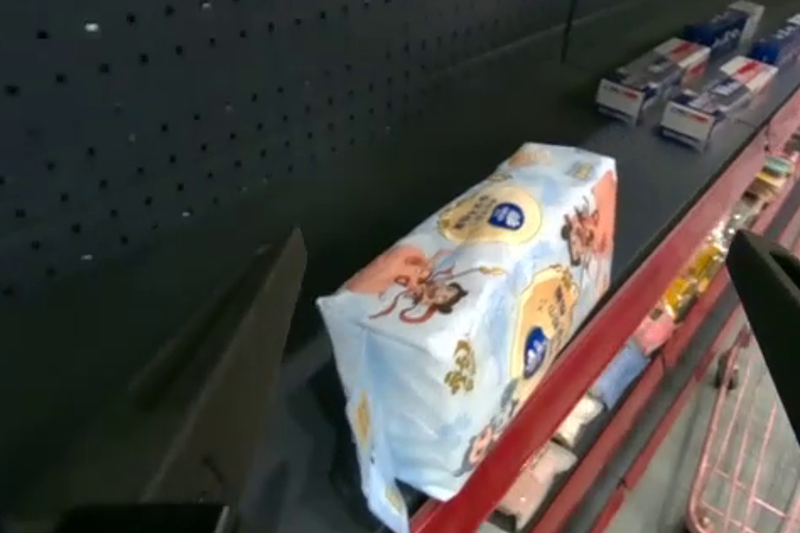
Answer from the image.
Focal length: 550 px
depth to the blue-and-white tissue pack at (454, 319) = 0.242m
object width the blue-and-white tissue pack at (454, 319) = 0.109m
